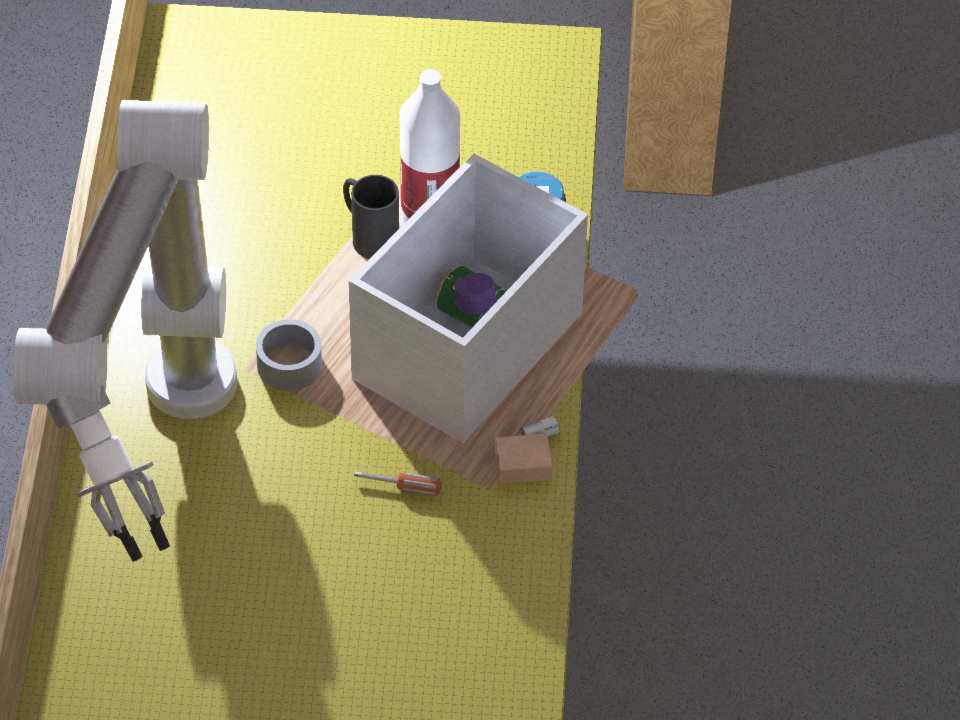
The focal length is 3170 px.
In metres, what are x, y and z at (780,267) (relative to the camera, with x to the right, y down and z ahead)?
(0.559, -0.172, 5.903)

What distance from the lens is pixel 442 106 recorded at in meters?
4.582

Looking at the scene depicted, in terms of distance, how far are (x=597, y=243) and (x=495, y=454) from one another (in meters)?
1.469

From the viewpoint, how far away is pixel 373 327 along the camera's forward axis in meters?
4.477

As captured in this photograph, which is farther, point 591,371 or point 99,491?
point 591,371

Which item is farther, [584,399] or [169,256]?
[584,399]

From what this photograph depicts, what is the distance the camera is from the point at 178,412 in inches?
178.82

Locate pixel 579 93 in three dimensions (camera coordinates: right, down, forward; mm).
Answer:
(156, -417, 4972)

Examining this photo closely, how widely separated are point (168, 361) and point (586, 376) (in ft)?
4.523

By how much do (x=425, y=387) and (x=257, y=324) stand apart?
316 mm

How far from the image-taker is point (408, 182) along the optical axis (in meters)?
4.689

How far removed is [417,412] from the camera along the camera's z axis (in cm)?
455.6

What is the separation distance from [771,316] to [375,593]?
165.8cm

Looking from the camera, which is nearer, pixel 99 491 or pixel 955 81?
pixel 99 491

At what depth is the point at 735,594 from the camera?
17.843 feet

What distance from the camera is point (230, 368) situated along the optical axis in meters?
4.572

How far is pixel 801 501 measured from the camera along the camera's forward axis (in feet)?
18.256

